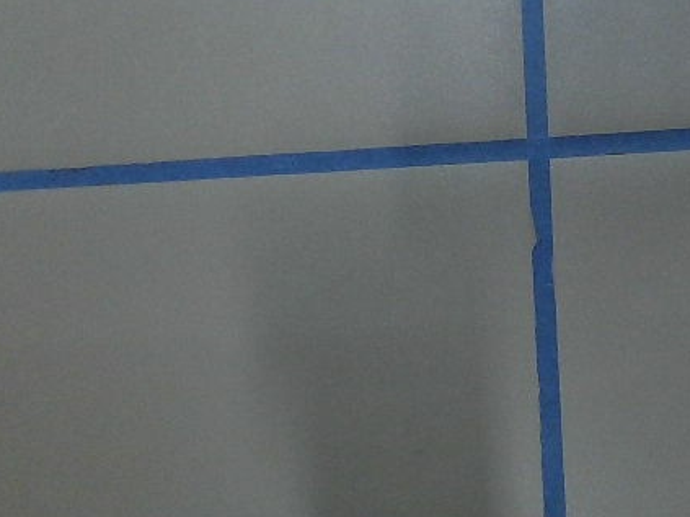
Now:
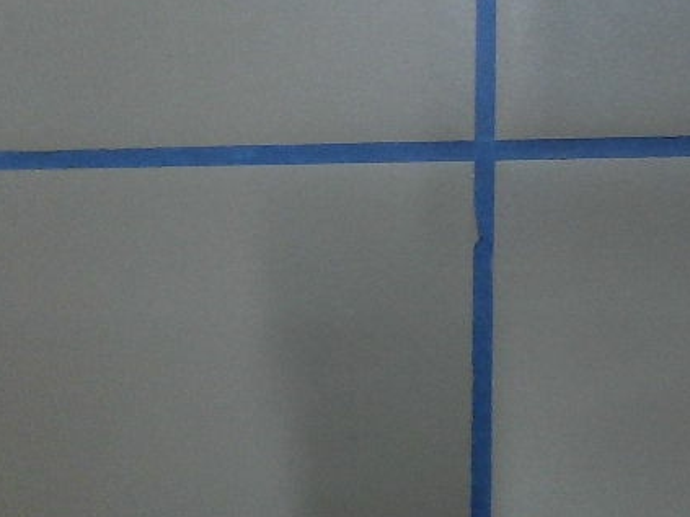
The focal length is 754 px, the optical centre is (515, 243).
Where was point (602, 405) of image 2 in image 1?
[675, 407]
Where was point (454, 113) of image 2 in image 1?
[505, 111]
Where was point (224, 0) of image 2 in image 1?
[255, 3]
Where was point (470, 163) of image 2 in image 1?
[524, 163]
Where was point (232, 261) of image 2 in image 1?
[281, 277]
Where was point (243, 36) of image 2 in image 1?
[278, 40]
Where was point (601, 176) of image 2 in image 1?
[662, 170]
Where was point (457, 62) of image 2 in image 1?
[505, 57]
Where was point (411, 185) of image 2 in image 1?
[464, 188]
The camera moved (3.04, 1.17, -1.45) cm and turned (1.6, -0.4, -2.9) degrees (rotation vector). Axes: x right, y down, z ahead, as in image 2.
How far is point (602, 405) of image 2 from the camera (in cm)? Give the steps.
In image 1: (675, 407)
Lens distortion: small
Without the rotation = (675, 407) rotated by (-1.6, 0.4, 2.9) degrees = (672, 438)
Parallax in x = 672 - 602 = 70 px
Pixels from centre = 672 - 515 = 157 px
Depth = (focal length × move right - pixels from centre × move ahead) / parallax = (754 × 3.04 - 157 × (-1.45)) / 70 = (2292.16 - (-227.65)) / 70 = 2519.81 / 70 = 36.0 cm
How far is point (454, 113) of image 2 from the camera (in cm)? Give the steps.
In image 1: (505, 111)
Lens distortion: small
Without the rotation = (505, 111) rotated by (-1.6, 0.4, 2.9) degrees = (516, 132)
Parallax in x = 516 - 454 = 62 px
Pixels from centre = 516 - 515 = 1 px
Depth = (focal length × move right - pixels from centre × move ahead) / parallax = (754 × 3.04 - 1 × (-1.45)) / 62 = (2292.16 - (-1.45)) / 62 = 2293.61 / 62 = 37.0 cm
